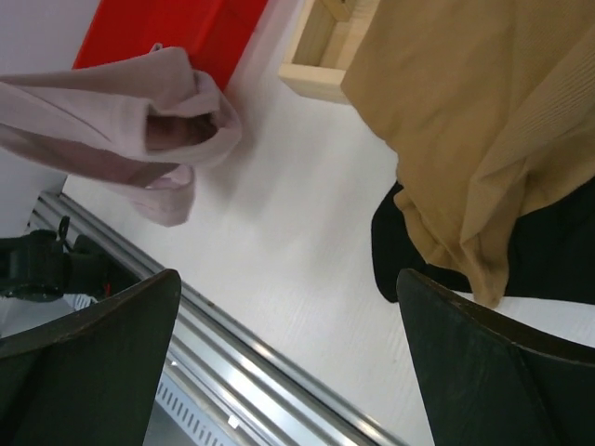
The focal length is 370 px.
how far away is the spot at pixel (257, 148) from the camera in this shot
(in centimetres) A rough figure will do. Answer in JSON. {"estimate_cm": 47}
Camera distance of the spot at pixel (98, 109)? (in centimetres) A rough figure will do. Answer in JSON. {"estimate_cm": 26}
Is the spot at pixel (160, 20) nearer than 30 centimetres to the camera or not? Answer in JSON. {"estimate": false}
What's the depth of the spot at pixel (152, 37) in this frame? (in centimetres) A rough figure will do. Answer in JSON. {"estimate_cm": 63}
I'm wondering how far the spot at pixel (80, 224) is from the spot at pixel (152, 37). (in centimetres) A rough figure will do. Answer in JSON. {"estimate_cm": 35}
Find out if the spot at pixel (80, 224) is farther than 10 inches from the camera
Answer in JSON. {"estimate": true}
